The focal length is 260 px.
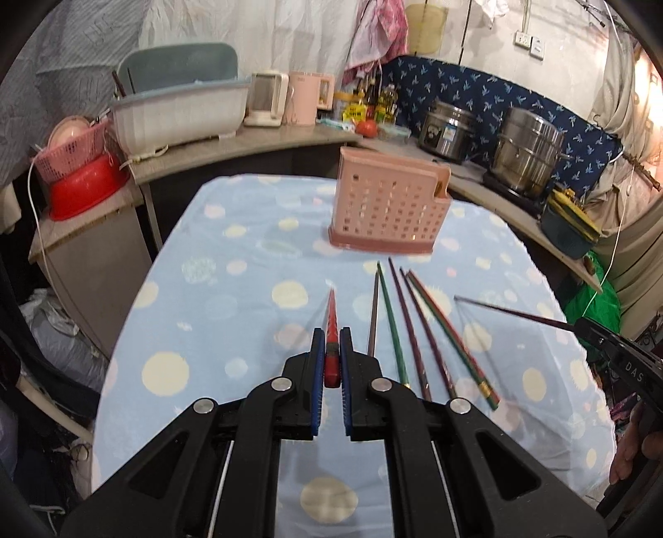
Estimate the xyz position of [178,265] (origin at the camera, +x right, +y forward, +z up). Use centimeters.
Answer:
(-22.3, 32.4, 0.4)

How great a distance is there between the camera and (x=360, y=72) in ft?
3.71

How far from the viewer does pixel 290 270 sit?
354 millimetres

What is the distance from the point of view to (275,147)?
0.66m

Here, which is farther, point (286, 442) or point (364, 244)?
point (364, 244)

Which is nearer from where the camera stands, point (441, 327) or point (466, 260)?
point (441, 327)

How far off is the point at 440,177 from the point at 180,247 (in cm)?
44.7

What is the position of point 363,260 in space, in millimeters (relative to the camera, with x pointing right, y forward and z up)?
(49, 397, 14)

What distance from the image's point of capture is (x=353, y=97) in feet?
3.39

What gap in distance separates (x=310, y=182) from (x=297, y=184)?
33mm

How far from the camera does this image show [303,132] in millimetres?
814

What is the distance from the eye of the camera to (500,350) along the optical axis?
28.9 cm

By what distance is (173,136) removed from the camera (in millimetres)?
507

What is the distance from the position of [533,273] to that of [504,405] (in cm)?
36.7

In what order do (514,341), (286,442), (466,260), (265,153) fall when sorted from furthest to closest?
(265,153), (466,260), (514,341), (286,442)

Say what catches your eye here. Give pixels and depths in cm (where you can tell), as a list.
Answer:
- pink utensil holder (390, 206): 36.5 cm
- red chopstick (330, 319)
- blue spotted cloth (232, 289): 31.1 cm

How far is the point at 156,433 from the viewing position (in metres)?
0.16

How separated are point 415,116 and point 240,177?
1245mm
